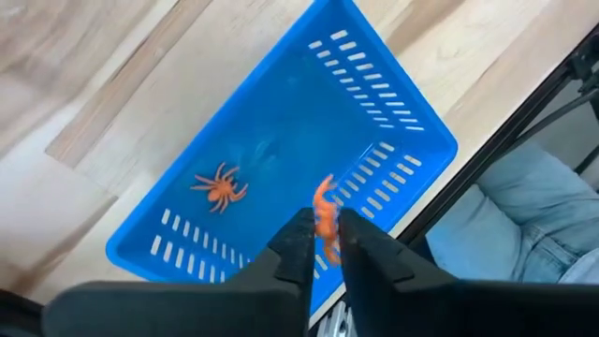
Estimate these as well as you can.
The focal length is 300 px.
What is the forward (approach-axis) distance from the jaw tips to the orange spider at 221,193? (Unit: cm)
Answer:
8.0 cm
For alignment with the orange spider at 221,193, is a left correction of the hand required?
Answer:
Yep
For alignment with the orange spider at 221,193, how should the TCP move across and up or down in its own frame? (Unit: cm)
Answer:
Left: 6.2 cm / down: 2.4 cm
